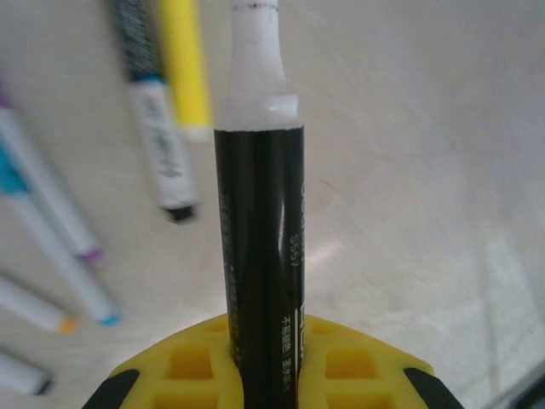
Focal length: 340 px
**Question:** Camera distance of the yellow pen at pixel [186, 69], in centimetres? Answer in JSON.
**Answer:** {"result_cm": 14.9}

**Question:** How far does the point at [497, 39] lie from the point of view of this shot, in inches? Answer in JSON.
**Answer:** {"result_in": 8.9}

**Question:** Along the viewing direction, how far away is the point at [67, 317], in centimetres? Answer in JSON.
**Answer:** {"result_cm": 15.6}

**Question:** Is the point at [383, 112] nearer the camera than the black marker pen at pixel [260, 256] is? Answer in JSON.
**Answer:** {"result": false}

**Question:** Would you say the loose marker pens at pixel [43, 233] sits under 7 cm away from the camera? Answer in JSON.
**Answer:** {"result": false}

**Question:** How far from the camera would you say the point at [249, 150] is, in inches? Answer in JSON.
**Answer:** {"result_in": 2.1}

